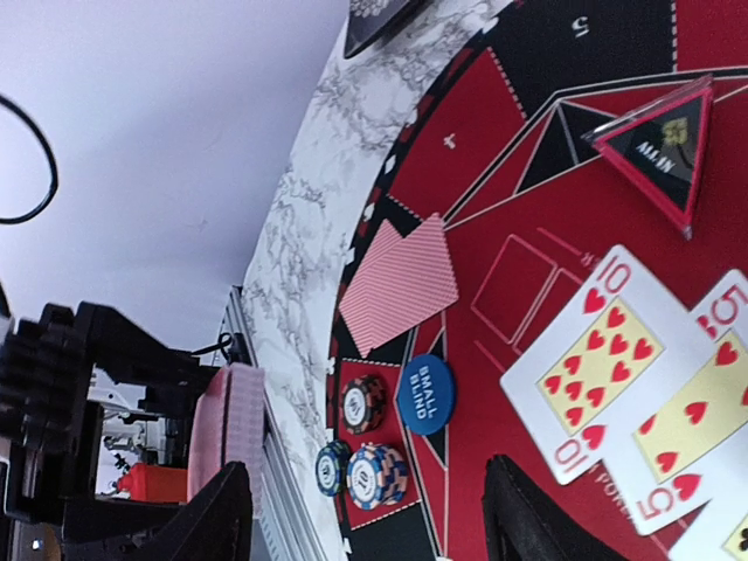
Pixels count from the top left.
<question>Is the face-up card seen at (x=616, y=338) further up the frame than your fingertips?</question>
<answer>yes</answer>
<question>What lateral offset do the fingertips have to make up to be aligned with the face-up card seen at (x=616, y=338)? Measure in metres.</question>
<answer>0.103 right</answer>
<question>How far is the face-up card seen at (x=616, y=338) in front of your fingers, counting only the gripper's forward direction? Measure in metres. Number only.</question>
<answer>0.055</answer>
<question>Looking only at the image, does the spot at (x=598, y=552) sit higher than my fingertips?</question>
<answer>no</answer>
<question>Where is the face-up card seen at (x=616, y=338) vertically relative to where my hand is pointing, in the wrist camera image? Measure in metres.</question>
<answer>0.003 up</answer>
